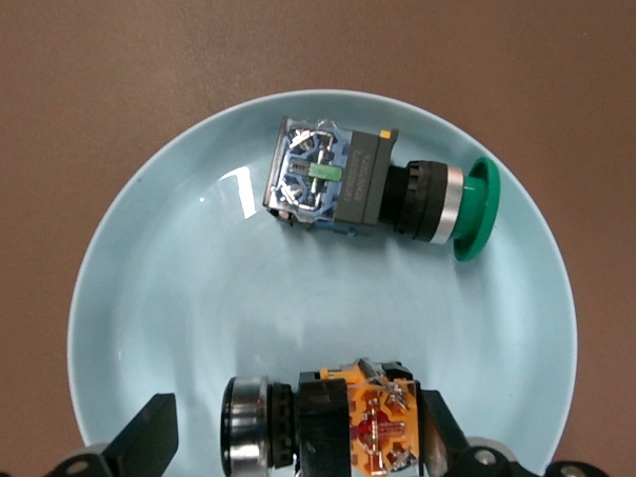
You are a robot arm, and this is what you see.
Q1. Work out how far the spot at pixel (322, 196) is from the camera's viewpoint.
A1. 141 mm

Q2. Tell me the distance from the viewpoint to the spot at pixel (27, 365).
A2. 163 mm

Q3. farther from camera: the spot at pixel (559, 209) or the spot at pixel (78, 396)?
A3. the spot at pixel (559, 209)

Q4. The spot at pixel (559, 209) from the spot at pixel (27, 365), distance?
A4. 227 mm

